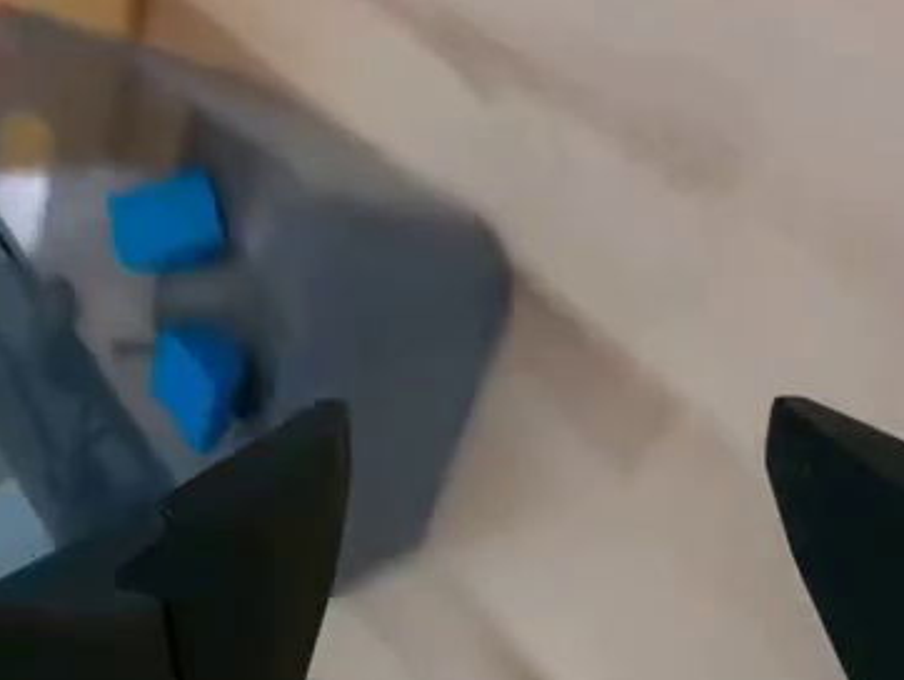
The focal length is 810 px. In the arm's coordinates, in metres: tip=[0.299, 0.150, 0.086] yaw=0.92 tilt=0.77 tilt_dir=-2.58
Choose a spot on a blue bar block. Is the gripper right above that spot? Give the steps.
Blue bar block: pixel (166, 223)
Spot straight below the gripper: (803, 341)
Gap right in the image ≈ -0.224 m
Gap up in the image ≈ 0.020 m
Image right, in the arm's axes = (cos(yaw), sin(yaw)) = (cos(0.92), sin(0.92)) = (0.606, 0.796)
Image up, in the arm's axes = (-sin(yaw), cos(yaw)) = (-0.796, 0.606)
Move = gap right · image right + gap up · image up = -0.224 · (0.606, 0.796) + 0.020 · (-0.796, 0.606) = (-0.152, -0.166) m
Goal = tip + move = (0.299, 0.150) + (-0.152, -0.166) = (0.147, -0.016) m
Distance to move = √((-0.152)² + (-0.166)²) = 0.225 m
Lined up (within 0.02 m)? 0.225 ≥ 0.02, so no
